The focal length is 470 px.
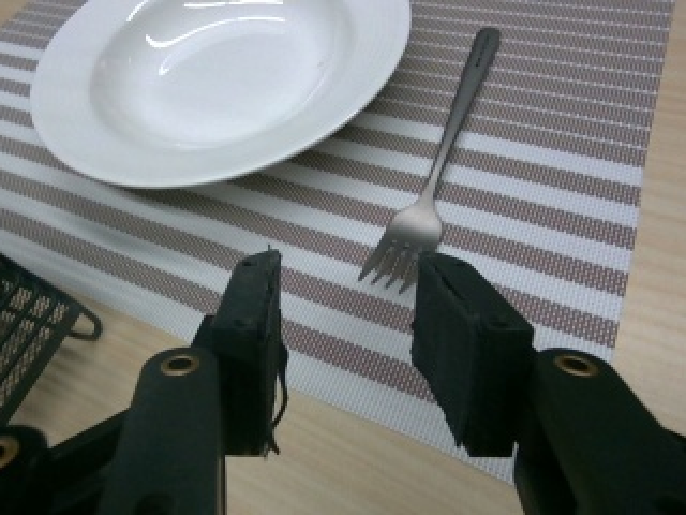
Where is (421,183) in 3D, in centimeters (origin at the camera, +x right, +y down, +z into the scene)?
(3.7, -3.5, 22.7)

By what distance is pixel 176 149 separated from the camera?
0.239 meters

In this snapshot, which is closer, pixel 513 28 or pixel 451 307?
pixel 451 307

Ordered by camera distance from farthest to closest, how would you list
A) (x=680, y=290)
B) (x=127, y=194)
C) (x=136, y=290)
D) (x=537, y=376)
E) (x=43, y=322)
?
1. (x=127, y=194)
2. (x=136, y=290)
3. (x=680, y=290)
4. (x=43, y=322)
5. (x=537, y=376)

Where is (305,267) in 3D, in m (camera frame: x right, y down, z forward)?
(-0.017, 0.004, 0.210)

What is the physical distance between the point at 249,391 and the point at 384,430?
0.397ft

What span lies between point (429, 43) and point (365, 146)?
0.087 m

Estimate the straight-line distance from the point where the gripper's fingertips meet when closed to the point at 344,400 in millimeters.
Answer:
82

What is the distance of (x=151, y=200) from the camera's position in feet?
0.786

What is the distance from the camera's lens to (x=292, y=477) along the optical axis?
167 mm

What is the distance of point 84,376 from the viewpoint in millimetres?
194

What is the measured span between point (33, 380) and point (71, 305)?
0.031 m

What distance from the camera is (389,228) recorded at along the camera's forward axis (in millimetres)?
214

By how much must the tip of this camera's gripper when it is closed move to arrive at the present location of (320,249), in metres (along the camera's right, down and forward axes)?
(-0.011, -0.010, 0.101)

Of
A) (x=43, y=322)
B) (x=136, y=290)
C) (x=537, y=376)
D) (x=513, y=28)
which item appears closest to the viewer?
(x=537, y=376)

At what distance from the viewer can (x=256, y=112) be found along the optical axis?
0.253 m

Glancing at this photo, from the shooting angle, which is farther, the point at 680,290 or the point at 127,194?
the point at 127,194

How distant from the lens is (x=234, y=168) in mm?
199

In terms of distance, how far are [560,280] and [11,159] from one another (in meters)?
0.306

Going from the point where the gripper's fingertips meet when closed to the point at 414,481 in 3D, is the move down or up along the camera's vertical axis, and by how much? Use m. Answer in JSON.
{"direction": "down", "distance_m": 0.071}

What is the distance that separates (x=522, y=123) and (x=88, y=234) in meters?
0.228

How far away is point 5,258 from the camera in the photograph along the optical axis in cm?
14.9

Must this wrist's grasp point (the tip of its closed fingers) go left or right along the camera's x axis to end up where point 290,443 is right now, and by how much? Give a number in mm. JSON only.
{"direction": "left", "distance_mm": 20}

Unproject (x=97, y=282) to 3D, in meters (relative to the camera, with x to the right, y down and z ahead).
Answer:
(-0.119, 0.012, 0.217)

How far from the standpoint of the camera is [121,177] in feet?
0.667

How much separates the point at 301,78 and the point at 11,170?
0.181 metres
